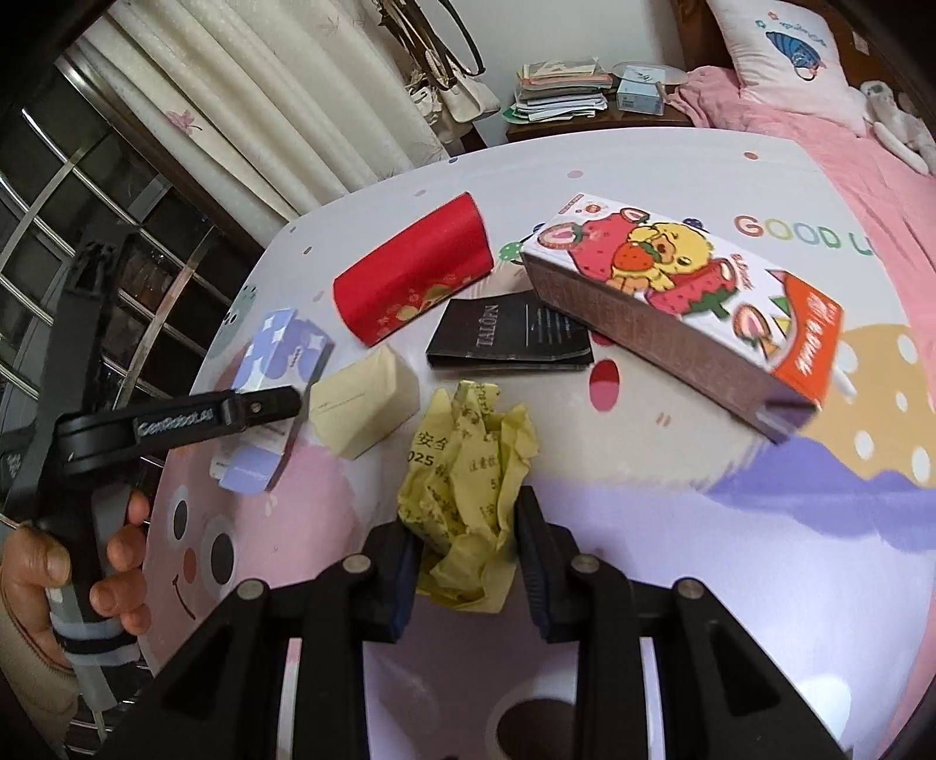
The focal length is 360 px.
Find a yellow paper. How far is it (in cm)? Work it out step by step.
Position in the image: (469, 455)
Edge pixels: (403, 482), (514, 504)
Span in pixels = sqrt((514 - 403)^2 + (504 - 482)^2) = 113 px
Physical span: about 3.1 cm
Distance from the camera = focal length * physical span / span in pixels = 360 * 3.1 / 113 = 9.9 cm
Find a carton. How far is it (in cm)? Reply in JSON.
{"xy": [719, 317], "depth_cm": 9.6}
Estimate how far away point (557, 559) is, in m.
0.08
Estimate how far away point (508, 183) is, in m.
0.25
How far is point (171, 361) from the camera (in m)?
0.49
